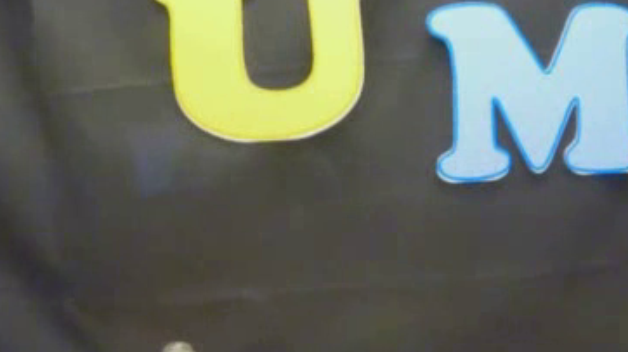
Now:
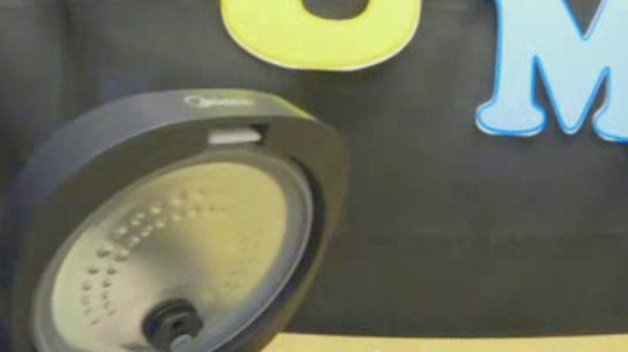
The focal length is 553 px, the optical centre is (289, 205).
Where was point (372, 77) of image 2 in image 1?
[326, 140]
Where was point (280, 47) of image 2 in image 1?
[232, 123]
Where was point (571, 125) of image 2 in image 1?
[540, 164]
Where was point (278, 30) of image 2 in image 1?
[229, 106]
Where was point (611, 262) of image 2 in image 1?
[608, 301]
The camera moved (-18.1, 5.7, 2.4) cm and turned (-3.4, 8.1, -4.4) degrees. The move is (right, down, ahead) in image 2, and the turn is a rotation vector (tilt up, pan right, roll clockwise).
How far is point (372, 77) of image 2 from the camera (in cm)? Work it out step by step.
Match in image 1: (326, 140)
Lens distortion: too large to triangulate
Depth ≈ 80.9 cm
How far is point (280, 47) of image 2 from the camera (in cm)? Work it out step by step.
Match in image 1: (232, 123)
Lens distortion: too large to triangulate
Depth ≈ 79.3 cm
